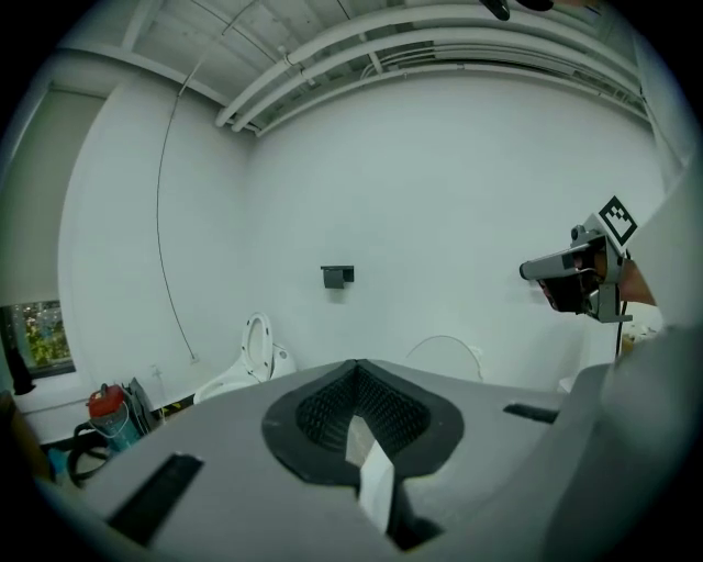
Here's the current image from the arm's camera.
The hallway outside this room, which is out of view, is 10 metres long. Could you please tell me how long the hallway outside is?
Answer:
10 metres long
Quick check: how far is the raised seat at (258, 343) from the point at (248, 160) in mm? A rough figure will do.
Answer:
Around 1830 mm.
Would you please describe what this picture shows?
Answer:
A wide fisheye view looks past a grey gripper with dark textured fingers into a pale-walled room with a toilet, a small dark wall fixture, some cleaning equipment by a window, and another device held at the right.
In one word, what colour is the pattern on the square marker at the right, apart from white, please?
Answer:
Black
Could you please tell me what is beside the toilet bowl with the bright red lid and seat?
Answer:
The toilet's raised lid and seat are actually white, not red.
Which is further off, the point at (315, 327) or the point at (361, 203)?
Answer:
The point at (315, 327), by depth.
